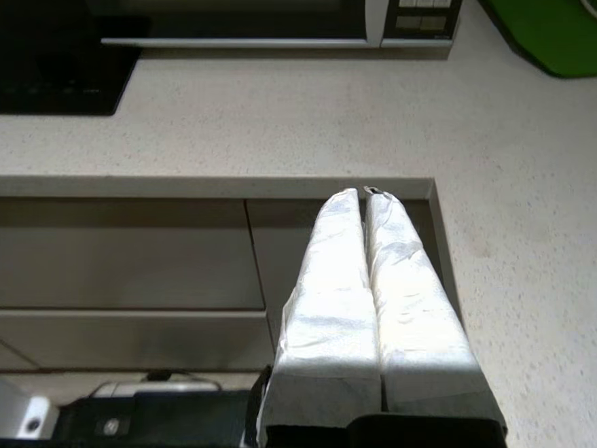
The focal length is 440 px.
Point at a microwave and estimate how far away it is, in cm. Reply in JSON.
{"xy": [263, 13], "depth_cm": 55.7}
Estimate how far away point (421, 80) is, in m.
0.592
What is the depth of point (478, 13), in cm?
68.8
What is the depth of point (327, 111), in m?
0.558
